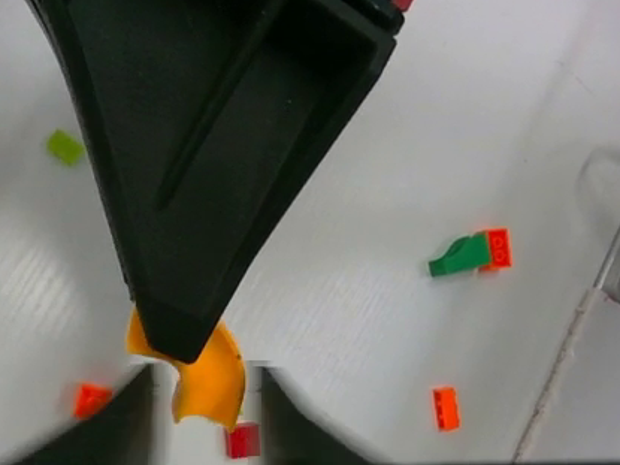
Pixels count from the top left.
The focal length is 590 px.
Query: As pictured, are the gripper fingers to the left or the right of the dark green lego near 469,253?
Result: Left
Query: To close up the space between the gripper and the orange lego near 445,399, which way should the gripper move sideways?
Result: Right
Query: Looking at this image, if the gripper moves 70 millimetres forward, will the fingertips travel beyond the dark green lego near 469,253? Reply YES or NO.
Result: NO
